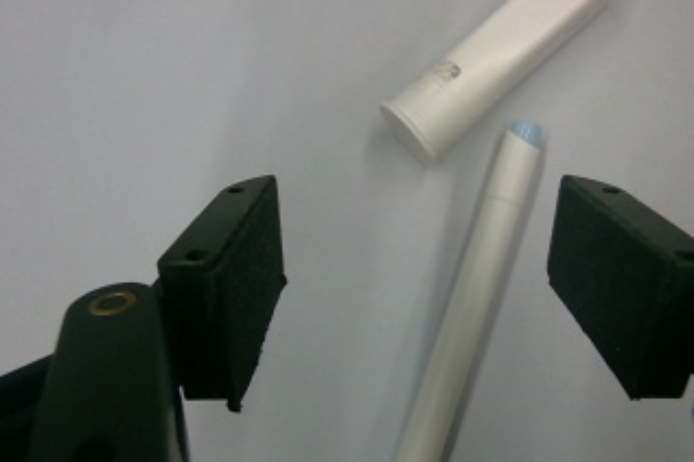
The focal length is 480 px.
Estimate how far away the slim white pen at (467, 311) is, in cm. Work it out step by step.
Actual size: about 1.6 cm
Opposite edges: (446, 305), (490, 319)
Size in pixels = sqrt((490 - 446)^2 + (319 - 305)^2) = 46 px
Depth = focal length * actual size / size in pixels = 480 * 1.6 / 46 = 16.7 cm
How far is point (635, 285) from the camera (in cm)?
7.9
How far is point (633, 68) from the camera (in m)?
0.165
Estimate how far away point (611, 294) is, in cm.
8.7
